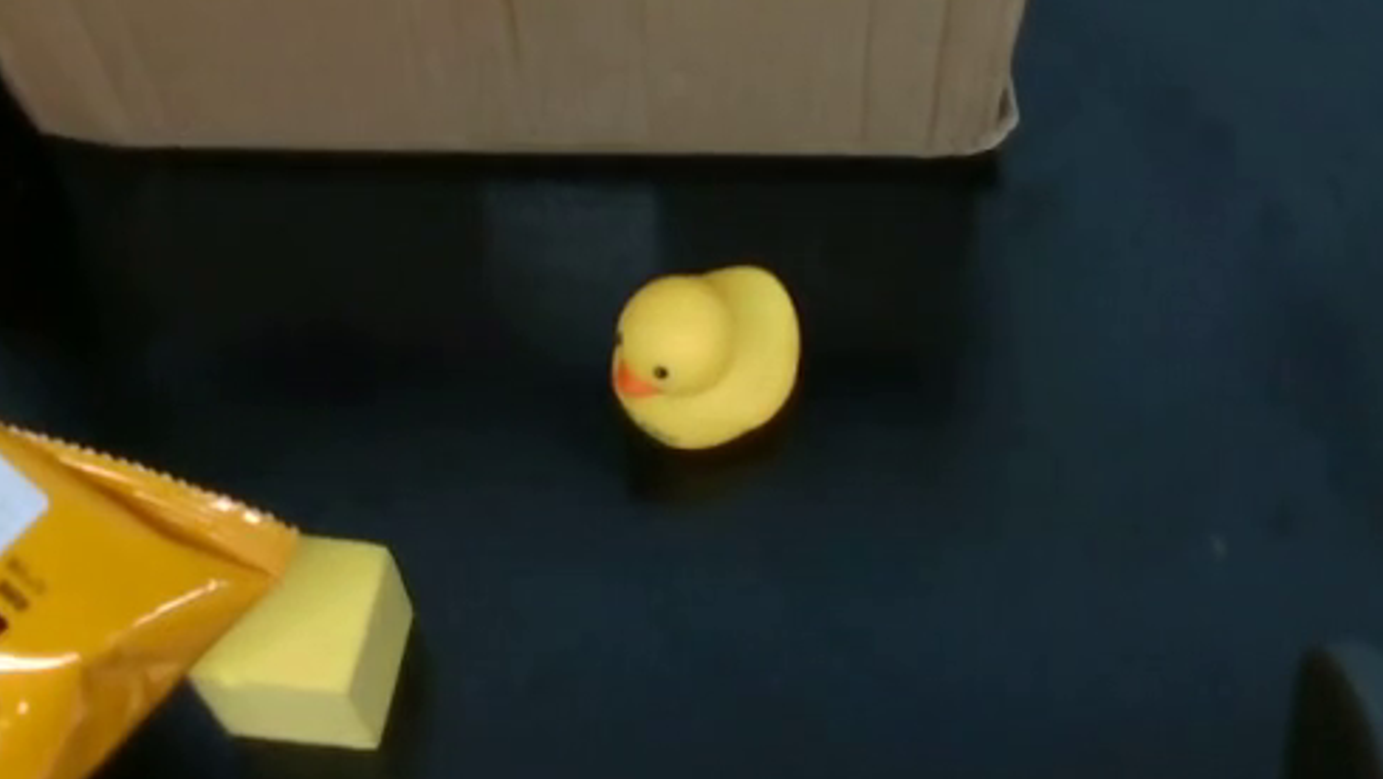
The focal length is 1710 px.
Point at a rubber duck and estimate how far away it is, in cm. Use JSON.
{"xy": [712, 357], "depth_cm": 41.7}
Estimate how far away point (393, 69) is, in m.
0.46
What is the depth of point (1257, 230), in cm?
48.1
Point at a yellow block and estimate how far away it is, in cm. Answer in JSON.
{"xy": [309, 644], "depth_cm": 36.8}
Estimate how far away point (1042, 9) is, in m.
0.53
